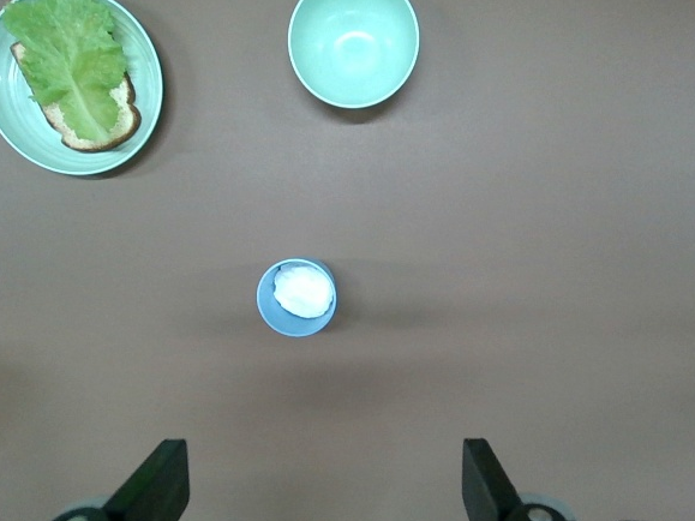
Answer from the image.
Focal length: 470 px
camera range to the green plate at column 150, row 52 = 52.5 cm
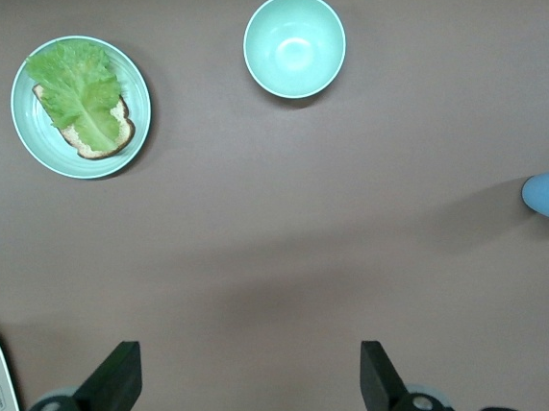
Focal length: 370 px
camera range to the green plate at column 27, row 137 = 54.5 cm
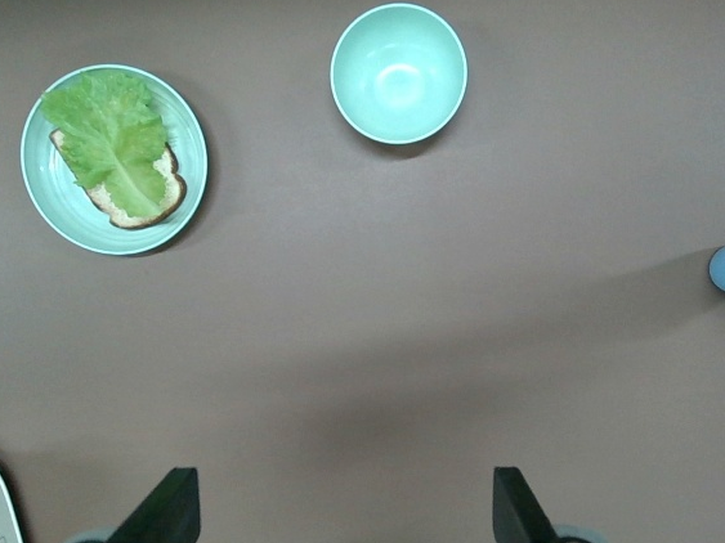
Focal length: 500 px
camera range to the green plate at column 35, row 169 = 56.2 cm
